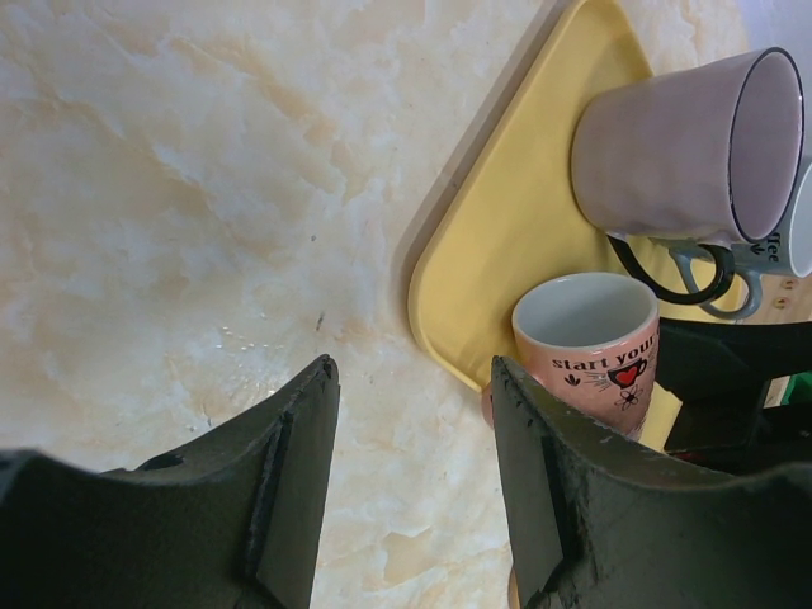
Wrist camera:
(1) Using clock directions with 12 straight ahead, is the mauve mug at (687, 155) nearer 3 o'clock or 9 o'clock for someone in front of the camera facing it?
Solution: 9 o'clock
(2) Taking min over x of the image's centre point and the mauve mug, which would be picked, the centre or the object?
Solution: The centre
